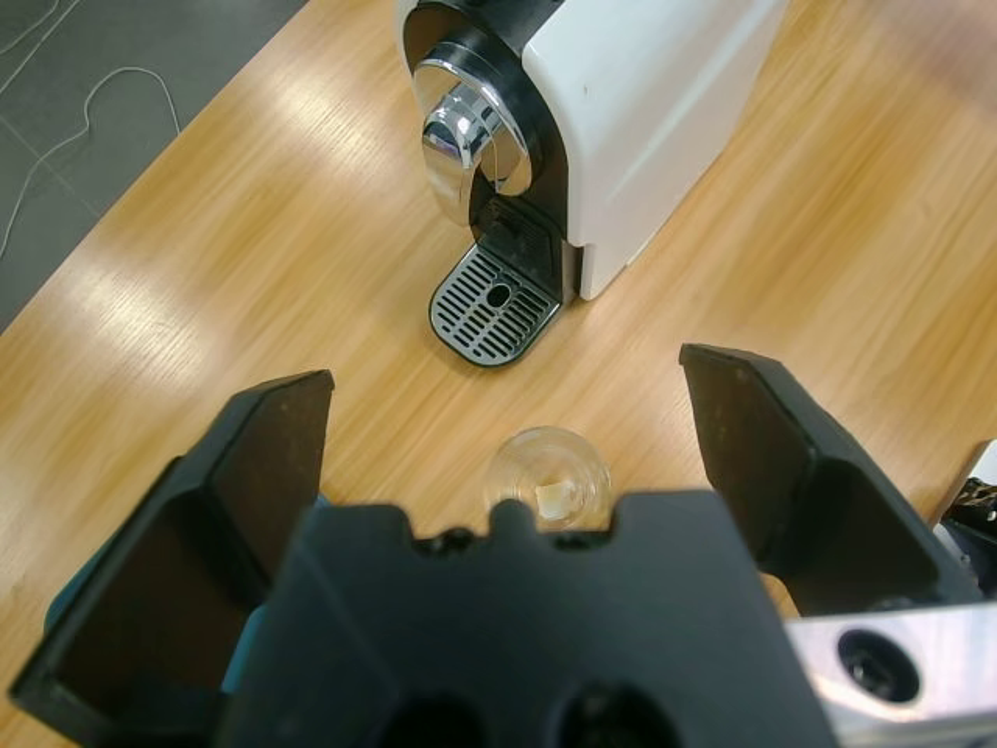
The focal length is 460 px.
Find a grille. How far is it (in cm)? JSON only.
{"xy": [489, 312], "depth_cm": 34.3}
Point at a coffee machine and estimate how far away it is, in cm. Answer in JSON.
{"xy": [577, 116], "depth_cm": 16.8}
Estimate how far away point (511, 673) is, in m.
0.042
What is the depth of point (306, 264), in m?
0.397
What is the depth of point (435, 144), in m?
0.197
